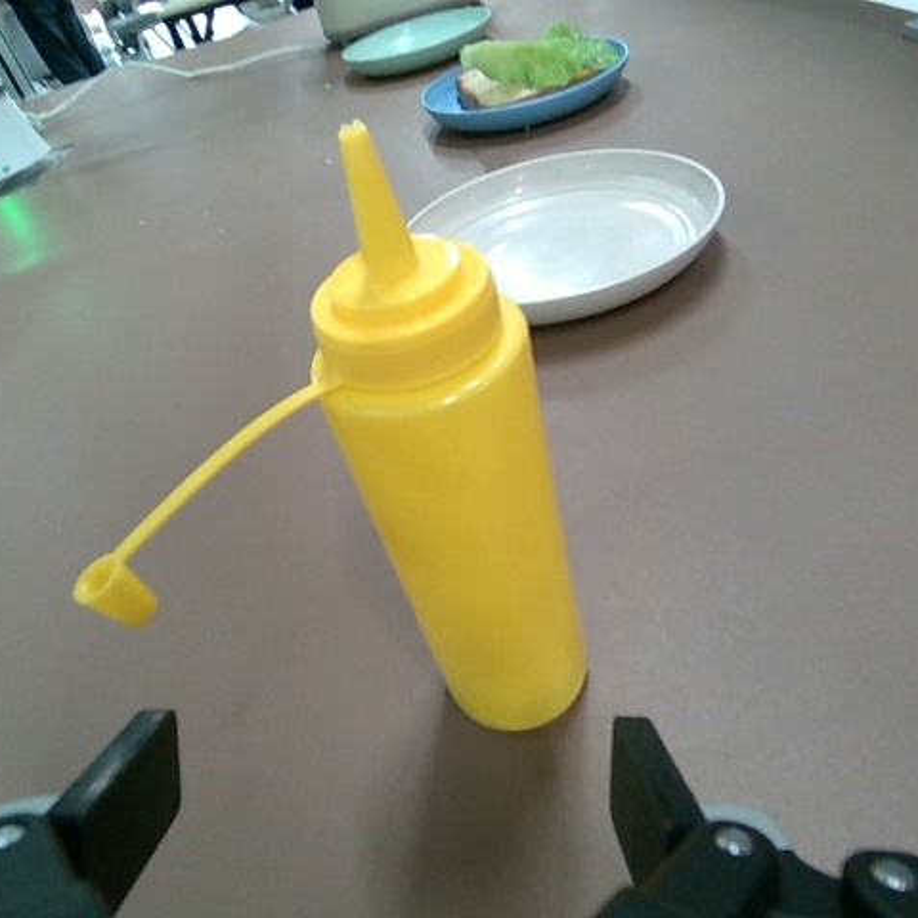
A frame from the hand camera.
<question>Is the plate seen at <584, 230> positioned to the left or right of the gripper in this frame?</question>
<answer>right</answer>
<question>how should u move the fingers to reach the yellow squeeze bottle seen at <427, 391> (side, height, depth)
A rough figure will do. Spell it out.</question>
<answer>right: six millimetres, up: seventy-five millimetres, back: fourteen millimetres</answer>
<question>by how far is the plate seen at <584, 230> above or below the gripper axis in the wrist cam image
A rough figure will do. Spell it out.</question>
<answer>up: one hundred sixty-nine millimetres</answer>
<question>How far must the end effector move forward until its tips are level with the plate seen at <584, 230>? A rough figure will do. Spell it out.</question>
<answer>three hundred eighteen millimetres</answer>
